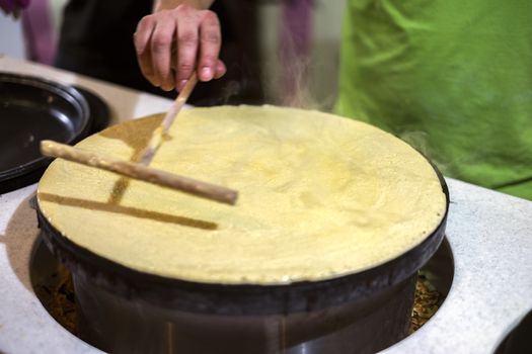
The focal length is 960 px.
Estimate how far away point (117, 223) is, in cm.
92.7
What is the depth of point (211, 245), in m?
0.897
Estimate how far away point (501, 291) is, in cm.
99.1
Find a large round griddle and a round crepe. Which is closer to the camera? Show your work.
Large round griddle: at (240, 293), depth ≈ 83.7 cm
Round crepe: at (275, 209), depth ≈ 96.0 cm
Depths: 83.7 < 96.0
Answer: large round griddle
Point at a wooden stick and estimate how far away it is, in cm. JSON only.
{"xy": [140, 171], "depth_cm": 89.4}
